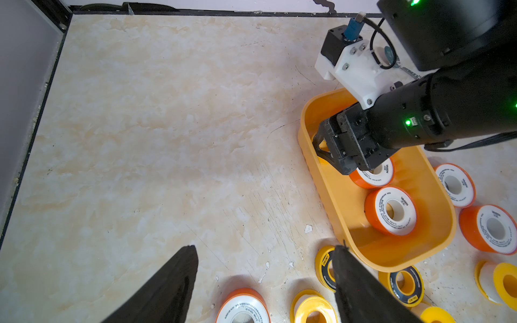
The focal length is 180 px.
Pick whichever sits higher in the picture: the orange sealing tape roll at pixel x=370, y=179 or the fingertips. the orange sealing tape roll at pixel x=370, y=179
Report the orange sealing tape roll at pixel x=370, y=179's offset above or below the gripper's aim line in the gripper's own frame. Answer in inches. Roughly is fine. down: 3
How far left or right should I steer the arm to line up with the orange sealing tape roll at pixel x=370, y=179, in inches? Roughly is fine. right: 7
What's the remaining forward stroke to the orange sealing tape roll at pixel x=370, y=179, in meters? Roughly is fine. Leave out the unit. 0.18
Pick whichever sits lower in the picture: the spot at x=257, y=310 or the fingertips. the spot at x=257, y=310
